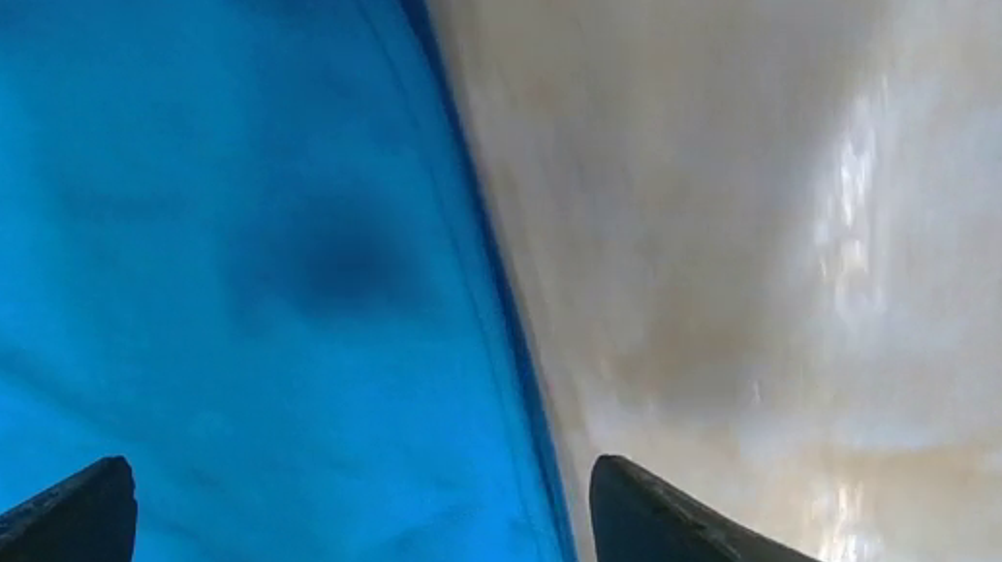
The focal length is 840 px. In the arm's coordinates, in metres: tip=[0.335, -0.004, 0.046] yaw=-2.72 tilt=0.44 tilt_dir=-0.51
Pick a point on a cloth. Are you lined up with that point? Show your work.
Cloth: pixel (22, 204)
Spot straight below the gripper: (399, 391)
Offset right in the picture ≈ -0.081 m
Offset up in the picture ≈ 0.033 m
Picture right, in the arm's axes = (cos(yaw), sin(yaw)) = (cos(-2.72), sin(-2.72)) = (-0.912, -0.409)
Picture up, in the arm's axes = (-sin(yaw), cos(yaw)) = (0.409, -0.912)
Move = offset right × picture right + offset up × picture up = -0.081 × (-0.912, -0.409) + 0.033 × (0.409, -0.912) = (0.087, 0.003) m
Target = tip + move = (0.335, -0.004) + (0.087, 0.003) = (0.422, -0.001) m
Distance to move = √(0.087² + 0.003²) = 0.087 m
Lined up (within 0.02 m)? 0.087 ≥ 0.02, so no
